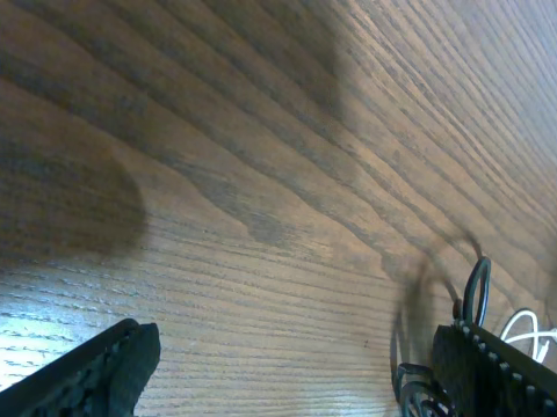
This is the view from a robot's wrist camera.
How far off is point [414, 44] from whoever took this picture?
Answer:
Roughly 16.5 centimetres.
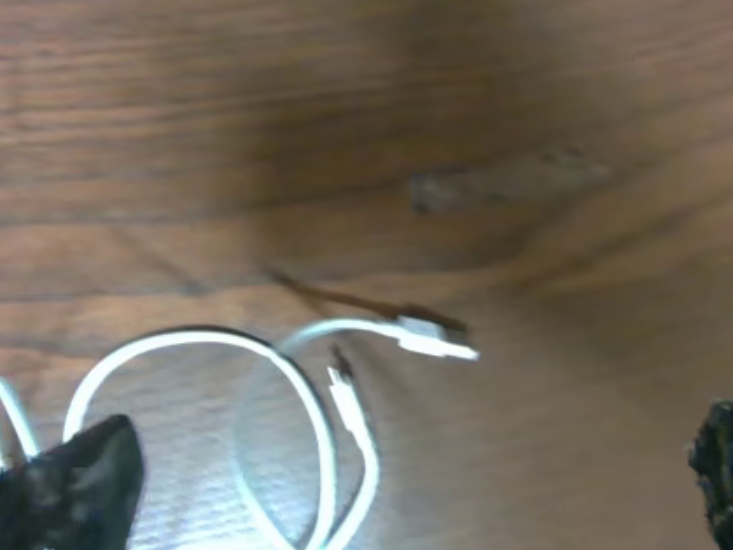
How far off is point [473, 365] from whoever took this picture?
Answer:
Roughly 20.6 centimetres.
